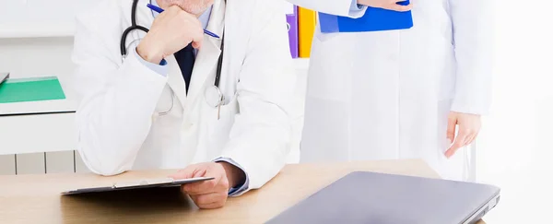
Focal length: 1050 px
Of the two, the clipboard @ x=137, y=184 and the yellow folder @ x=306, y=30, the farther is the yellow folder.
